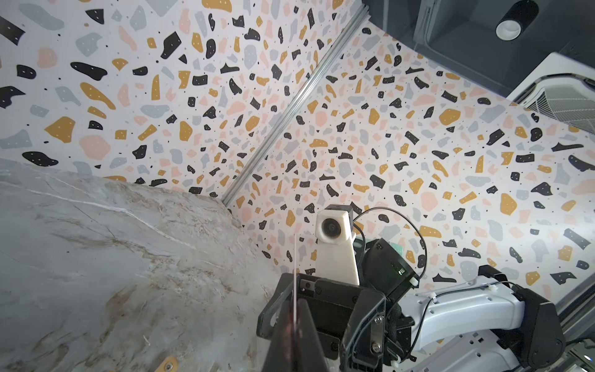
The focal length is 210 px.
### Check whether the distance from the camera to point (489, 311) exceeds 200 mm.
yes

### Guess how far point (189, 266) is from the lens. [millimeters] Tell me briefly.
The distance from the camera to point (189, 266) is 485 mm.

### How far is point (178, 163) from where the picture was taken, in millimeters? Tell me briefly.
From where the picture was taken, point (178, 163) is about 668 mm away.

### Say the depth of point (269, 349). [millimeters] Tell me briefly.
The distance between the lens and point (269, 349) is 68 mm.

